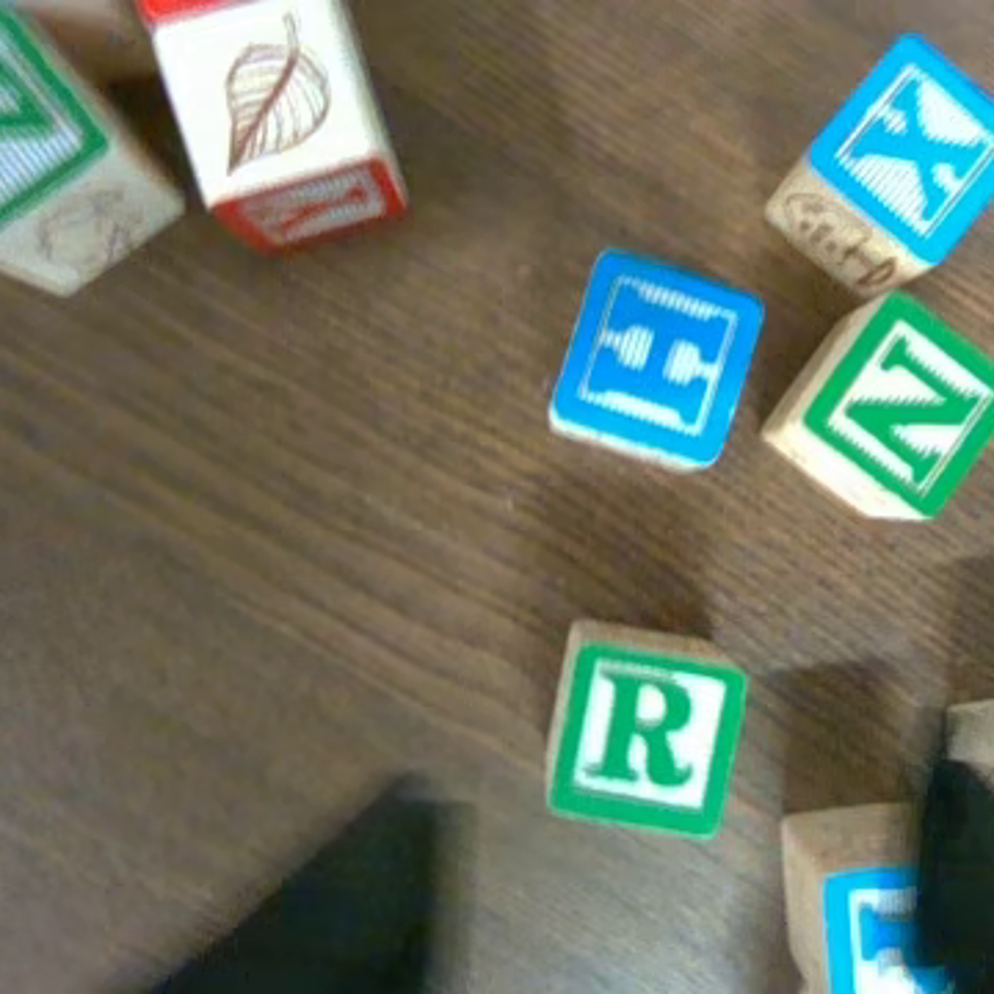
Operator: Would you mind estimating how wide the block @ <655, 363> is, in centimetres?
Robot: About 2.9 centimeters.
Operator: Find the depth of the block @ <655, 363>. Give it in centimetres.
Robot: About 15.3 centimeters.
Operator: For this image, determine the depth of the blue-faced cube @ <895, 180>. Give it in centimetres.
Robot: About 15.7 centimeters.
